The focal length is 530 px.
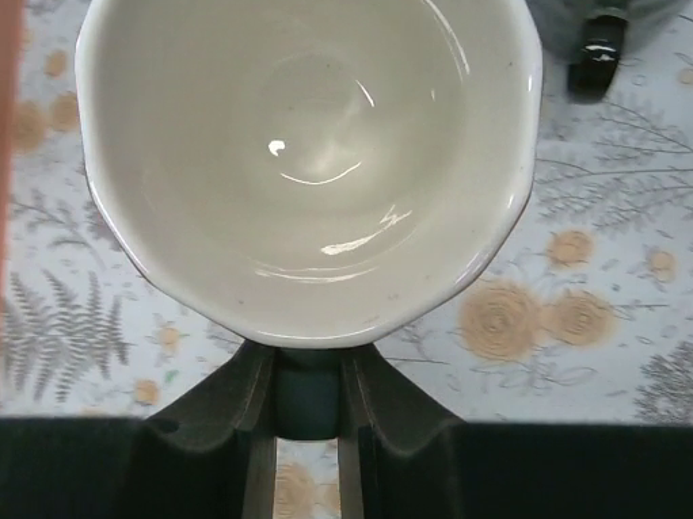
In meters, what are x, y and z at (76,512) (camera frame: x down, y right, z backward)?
(0.015, -0.016, -0.030)

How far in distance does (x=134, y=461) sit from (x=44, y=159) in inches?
16.44

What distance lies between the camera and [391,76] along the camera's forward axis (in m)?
0.113

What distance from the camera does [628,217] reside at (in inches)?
11.52

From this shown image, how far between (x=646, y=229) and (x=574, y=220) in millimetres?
36

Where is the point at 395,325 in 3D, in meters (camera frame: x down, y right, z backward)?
(0.012, 0.009, -0.099)

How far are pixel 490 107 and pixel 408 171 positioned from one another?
2.1 cm

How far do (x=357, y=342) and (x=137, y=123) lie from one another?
57 millimetres

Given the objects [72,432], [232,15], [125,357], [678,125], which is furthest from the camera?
[125,357]

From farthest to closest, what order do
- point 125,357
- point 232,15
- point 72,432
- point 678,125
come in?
1. point 125,357
2. point 678,125
3. point 232,15
4. point 72,432

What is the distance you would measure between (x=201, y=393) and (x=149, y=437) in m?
0.054

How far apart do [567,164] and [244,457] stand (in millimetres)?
283

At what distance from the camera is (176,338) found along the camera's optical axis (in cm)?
35.6

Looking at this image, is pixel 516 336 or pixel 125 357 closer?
pixel 516 336

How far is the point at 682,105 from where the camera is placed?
0.287 meters

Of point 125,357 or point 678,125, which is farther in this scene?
point 125,357

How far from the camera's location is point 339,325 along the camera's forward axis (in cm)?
9.9

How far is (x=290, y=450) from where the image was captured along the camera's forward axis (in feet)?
1.102

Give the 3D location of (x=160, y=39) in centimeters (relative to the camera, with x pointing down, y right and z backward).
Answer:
(-4.0, -3.4, -9.6)

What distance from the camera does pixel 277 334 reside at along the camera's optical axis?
97mm

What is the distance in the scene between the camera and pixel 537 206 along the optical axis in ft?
0.995

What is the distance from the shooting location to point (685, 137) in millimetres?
287

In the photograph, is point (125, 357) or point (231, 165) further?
point (125, 357)
